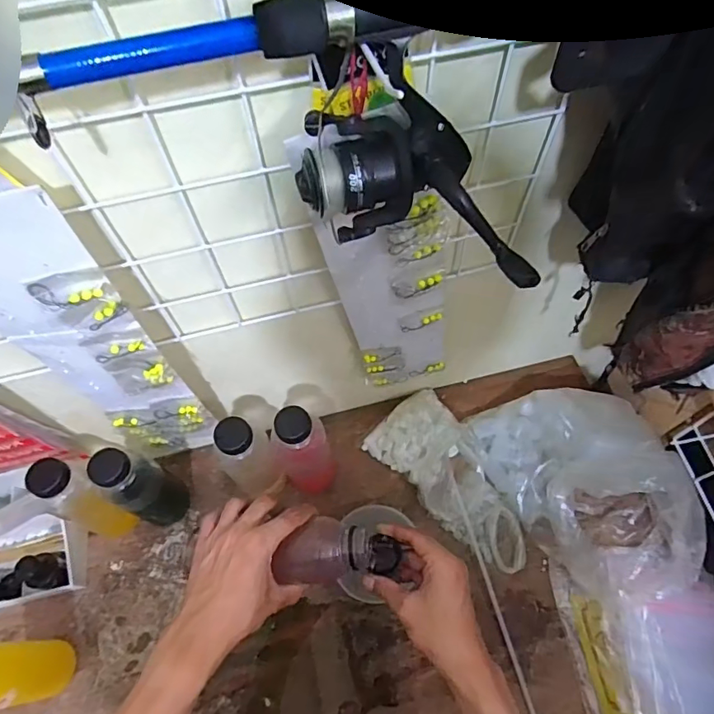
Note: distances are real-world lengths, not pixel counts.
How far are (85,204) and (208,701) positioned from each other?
22.26 inches

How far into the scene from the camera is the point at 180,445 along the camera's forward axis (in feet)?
2.138

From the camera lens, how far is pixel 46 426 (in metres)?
0.577

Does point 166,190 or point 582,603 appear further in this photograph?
point 582,603

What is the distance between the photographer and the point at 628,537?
25.57 inches

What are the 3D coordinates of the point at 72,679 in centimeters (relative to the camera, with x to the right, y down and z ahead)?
(-34.3, 38.8, 60.6)

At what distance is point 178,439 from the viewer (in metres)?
0.636

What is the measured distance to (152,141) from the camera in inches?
12.22

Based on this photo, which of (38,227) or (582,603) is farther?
(582,603)

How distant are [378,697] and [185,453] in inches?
15.94

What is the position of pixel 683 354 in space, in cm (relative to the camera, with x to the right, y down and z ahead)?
(28.5, -0.3, 44.0)

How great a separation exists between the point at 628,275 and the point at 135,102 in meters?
0.377

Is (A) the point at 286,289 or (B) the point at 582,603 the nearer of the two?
(A) the point at 286,289

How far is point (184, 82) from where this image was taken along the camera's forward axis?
287mm

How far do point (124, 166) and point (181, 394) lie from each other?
9.81 inches

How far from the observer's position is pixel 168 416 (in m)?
0.556

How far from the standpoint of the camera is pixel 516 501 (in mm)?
659

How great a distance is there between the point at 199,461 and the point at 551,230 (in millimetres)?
555

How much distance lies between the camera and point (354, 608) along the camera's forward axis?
63.6 centimetres

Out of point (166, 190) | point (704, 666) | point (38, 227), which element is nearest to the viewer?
point (38, 227)

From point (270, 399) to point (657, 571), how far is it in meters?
0.525

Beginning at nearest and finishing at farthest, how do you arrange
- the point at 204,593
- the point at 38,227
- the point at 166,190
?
the point at 38,227, the point at 166,190, the point at 204,593

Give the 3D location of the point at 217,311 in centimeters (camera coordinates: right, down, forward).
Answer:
(-13.3, -4.3, 47.9)
